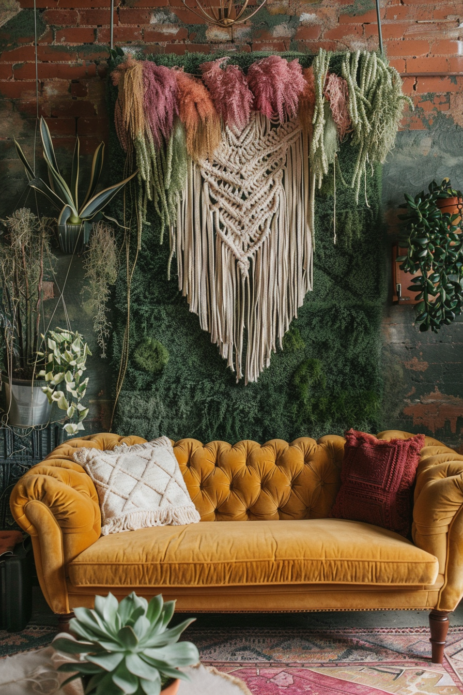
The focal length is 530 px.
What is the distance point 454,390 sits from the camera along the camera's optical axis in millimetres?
2893

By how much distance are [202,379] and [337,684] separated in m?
1.51

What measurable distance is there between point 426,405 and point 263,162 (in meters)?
1.56

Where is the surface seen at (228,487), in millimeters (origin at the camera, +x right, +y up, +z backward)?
(-13, -659, -2506)

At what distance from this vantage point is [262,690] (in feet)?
5.83

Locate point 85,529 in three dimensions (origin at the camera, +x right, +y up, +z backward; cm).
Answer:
(-56, -69, -203)

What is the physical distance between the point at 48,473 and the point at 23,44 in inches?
93.1

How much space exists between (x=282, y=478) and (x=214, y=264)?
1.14 m

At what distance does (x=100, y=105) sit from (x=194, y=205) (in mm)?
783

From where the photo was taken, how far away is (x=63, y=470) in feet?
7.04

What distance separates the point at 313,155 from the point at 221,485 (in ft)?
5.52

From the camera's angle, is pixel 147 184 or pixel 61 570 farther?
pixel 147 184

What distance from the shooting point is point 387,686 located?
180 cm

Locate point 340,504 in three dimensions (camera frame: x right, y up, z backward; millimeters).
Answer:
(486, -700, -2371)

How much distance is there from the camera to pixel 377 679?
185 centimetres

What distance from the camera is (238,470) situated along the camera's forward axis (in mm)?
2520

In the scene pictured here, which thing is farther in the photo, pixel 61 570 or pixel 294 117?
pixel 294 117

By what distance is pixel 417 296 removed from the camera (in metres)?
2.66

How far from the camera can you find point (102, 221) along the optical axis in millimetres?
2832

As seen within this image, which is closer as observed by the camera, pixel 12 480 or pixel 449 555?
pixel 449 555

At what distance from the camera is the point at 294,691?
1776mm
